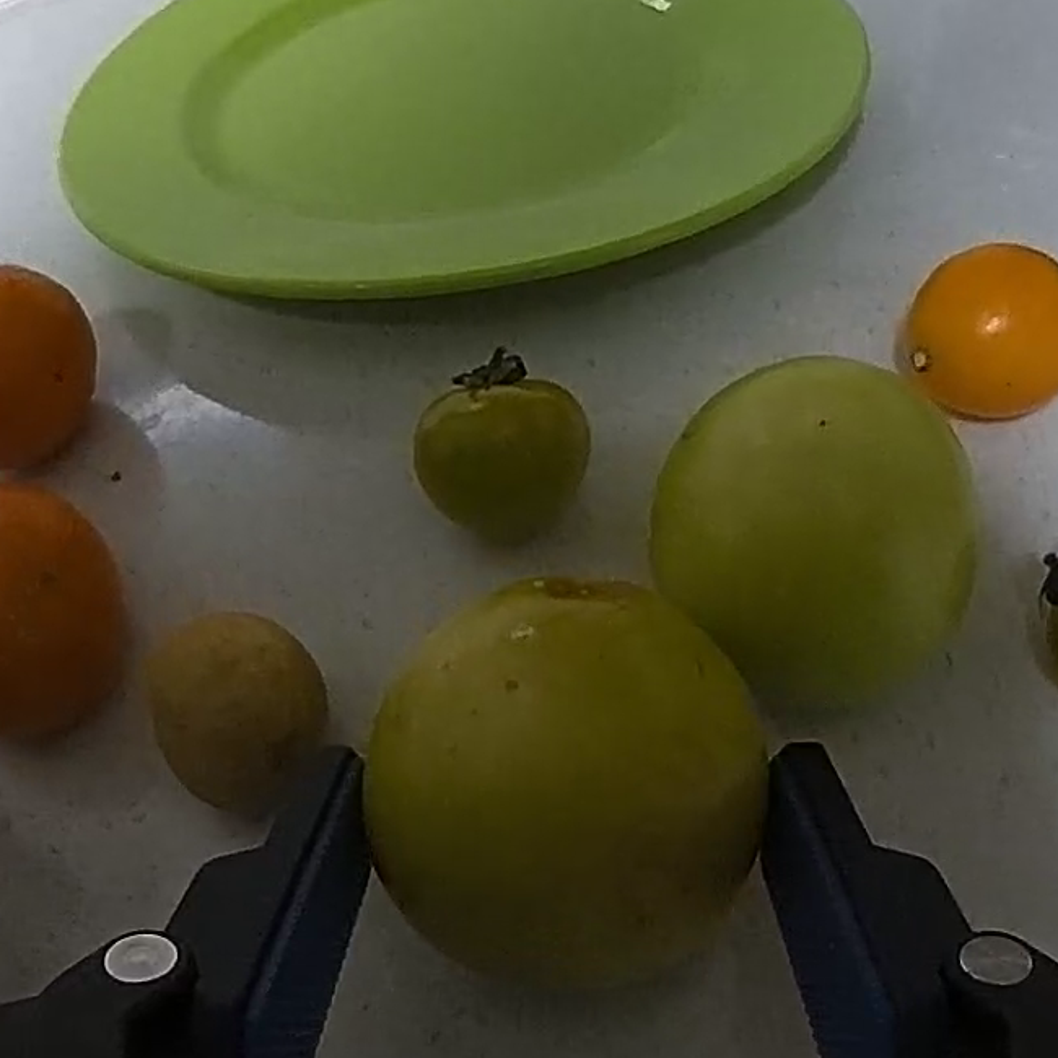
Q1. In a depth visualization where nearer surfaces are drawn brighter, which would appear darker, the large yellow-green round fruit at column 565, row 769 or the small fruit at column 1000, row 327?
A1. The small fruit.

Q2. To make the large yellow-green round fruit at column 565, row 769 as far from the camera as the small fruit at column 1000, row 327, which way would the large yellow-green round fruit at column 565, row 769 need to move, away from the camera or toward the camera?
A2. Away from the camera.

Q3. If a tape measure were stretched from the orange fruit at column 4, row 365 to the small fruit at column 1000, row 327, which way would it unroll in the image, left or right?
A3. Right.

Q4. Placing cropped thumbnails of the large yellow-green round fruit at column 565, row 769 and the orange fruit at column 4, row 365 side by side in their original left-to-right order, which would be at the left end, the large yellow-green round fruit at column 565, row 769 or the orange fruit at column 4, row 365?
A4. The orange fruit.

